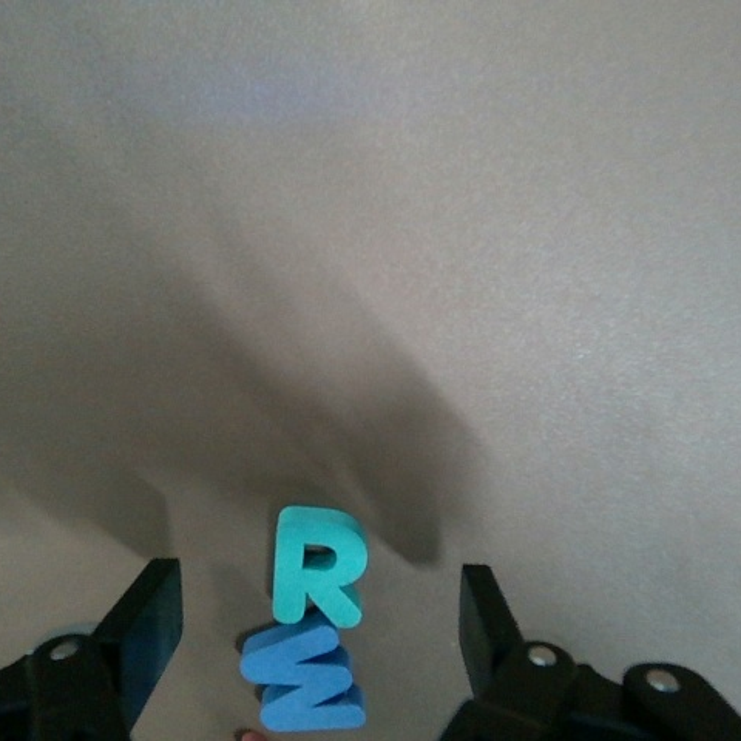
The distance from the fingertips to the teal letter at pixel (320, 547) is 15 mm.
